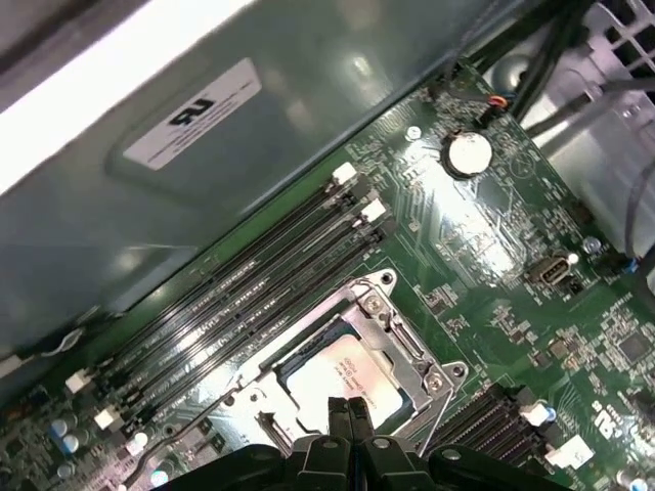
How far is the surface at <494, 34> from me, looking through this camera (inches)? Roughly 8.2 inches from the viewpoint.
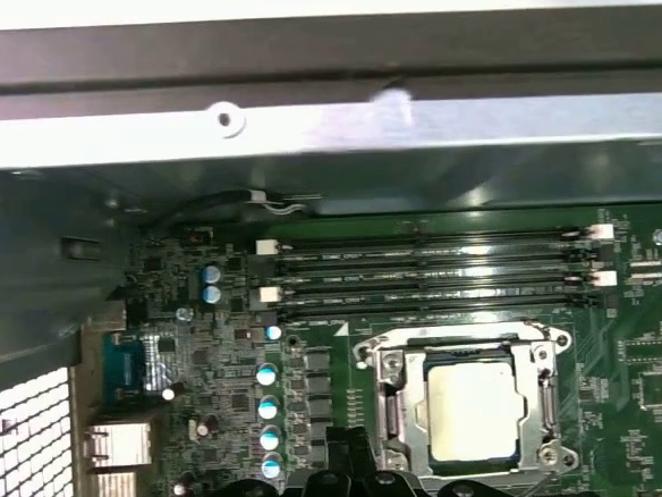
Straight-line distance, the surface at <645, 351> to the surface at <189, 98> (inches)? Somewhere around 9.4 inches.
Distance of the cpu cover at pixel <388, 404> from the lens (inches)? Maybe 8.0 inches.
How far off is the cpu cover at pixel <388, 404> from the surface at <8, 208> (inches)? They're about 6.5 inches apart.
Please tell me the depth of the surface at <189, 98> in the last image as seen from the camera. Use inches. Maybe 2.4 inches.
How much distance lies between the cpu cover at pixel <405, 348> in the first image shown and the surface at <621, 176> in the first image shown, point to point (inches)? approx 5.7 inches
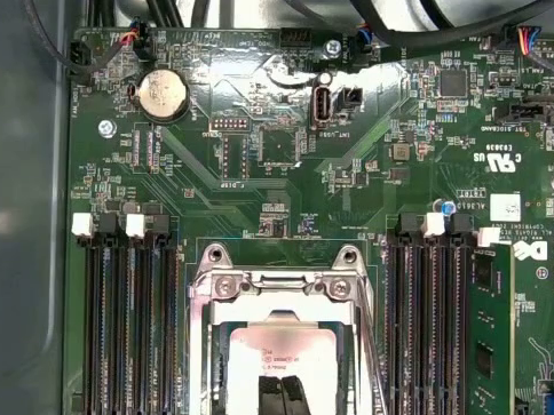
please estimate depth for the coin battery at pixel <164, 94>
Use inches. The camera is 7.2 inches from the coin battery at pixel <164, 94>.
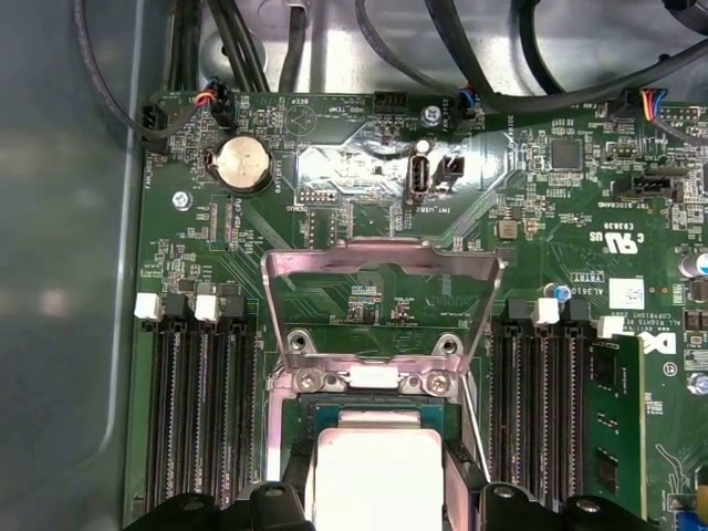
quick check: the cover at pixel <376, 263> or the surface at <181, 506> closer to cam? Looks like the surface at <181, 506>.
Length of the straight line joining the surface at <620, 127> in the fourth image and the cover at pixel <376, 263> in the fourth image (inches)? Looks like 4.3 inches.
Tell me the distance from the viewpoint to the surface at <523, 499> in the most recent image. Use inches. Close to 3.9 inches.
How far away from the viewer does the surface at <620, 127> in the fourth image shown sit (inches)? I'd estimate 6.6 inches.
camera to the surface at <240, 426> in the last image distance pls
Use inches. 6.3 inches, roughly.
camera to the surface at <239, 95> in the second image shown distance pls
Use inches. Roughly 2.4 inches from the viewpoint.
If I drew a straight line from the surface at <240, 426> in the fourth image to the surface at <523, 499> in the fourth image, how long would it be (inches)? About 3.9 inches apart.
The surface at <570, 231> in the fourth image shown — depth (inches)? 6.5 inches, roughly.
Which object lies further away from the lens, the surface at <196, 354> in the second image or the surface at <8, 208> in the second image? I think the surface at <196, 354> in the second image.
